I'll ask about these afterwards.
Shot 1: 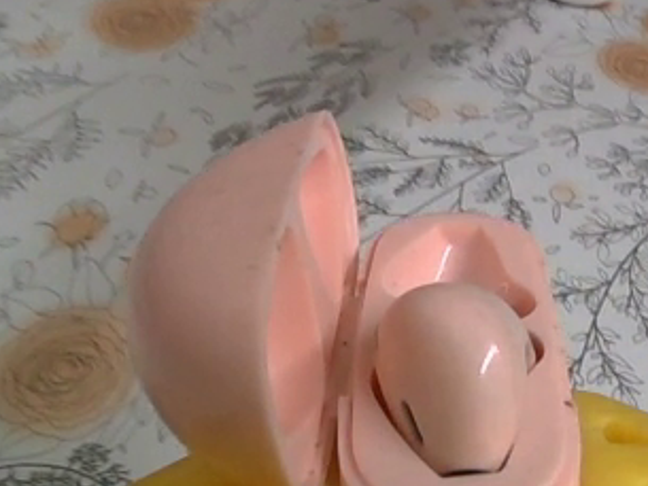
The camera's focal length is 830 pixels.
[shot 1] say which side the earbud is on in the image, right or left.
right
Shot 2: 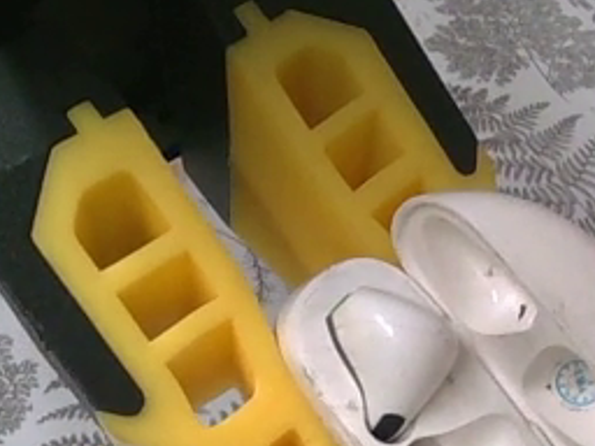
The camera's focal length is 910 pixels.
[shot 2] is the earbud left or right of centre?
right
